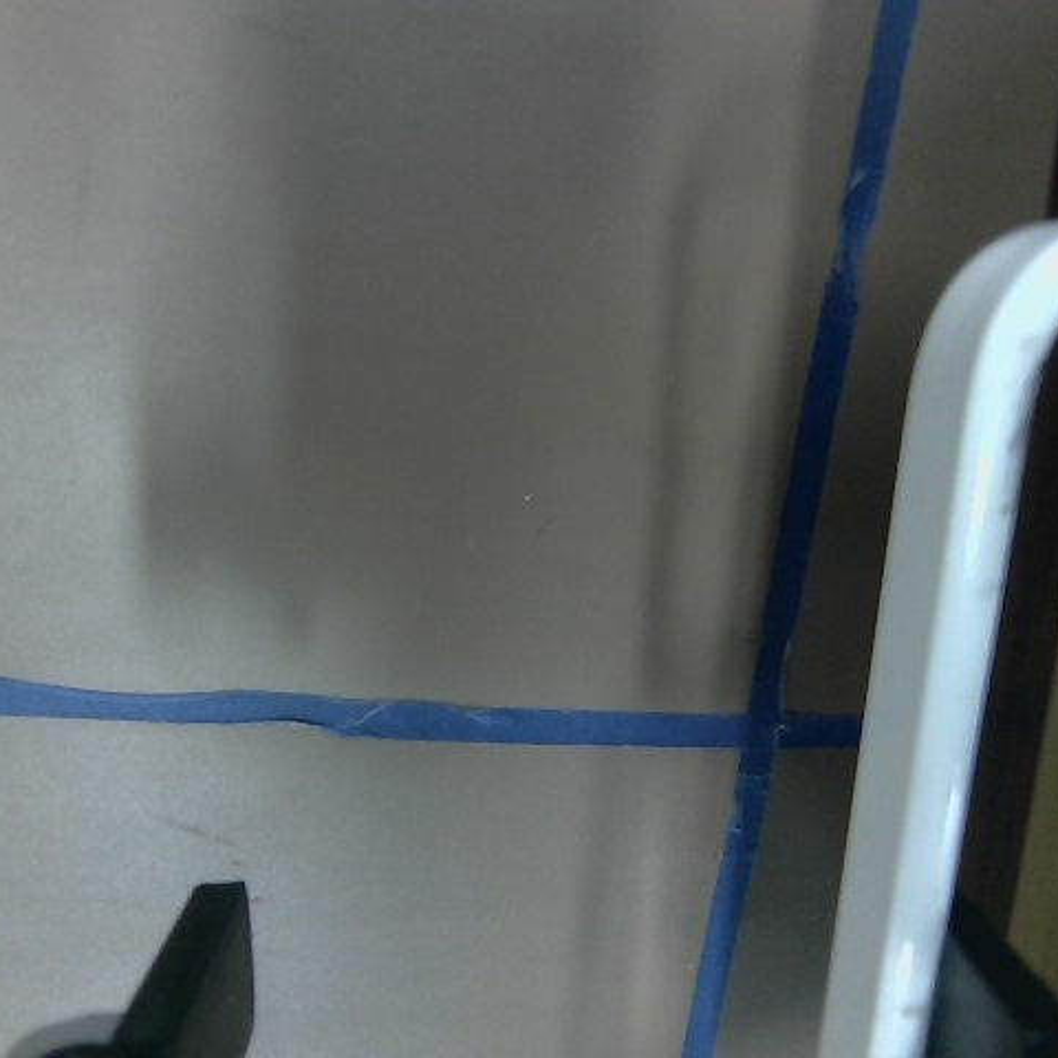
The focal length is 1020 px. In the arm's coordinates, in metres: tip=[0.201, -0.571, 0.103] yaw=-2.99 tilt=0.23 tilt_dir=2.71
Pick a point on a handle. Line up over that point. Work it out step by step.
Handle: pixel (933, 664)
Where the gripper would land: (443, 659)
Error right in the image ≈ 0.056 m
Error up in the image ≈ 0.039 m
Image right, in the arm's axes = (cos(yaw), sin(yaw)) = (cos(-2.99), sin(-2.99)) = (-0.989, -0.151)
Image up, in the arm's axes = (-sin(yaw), cos(yaw)) = (0.151, -0.989)
Move = error right * image right + error up * image up = 0.056 * (-0.989, -0.151) + 0.039 * (0.151, -0.989) = (-0.049, -0.047) m
New position = tip + move = (0.201, -0.571) + (-0.049, -0.047) = (0.152, -0.618) m
Length of the move = sqrt((-0.049)^2 + (-0.047)^2) = 0.068 m
Lined up before the move (within 0.02 m)? 0.068 >= 0.02, so no
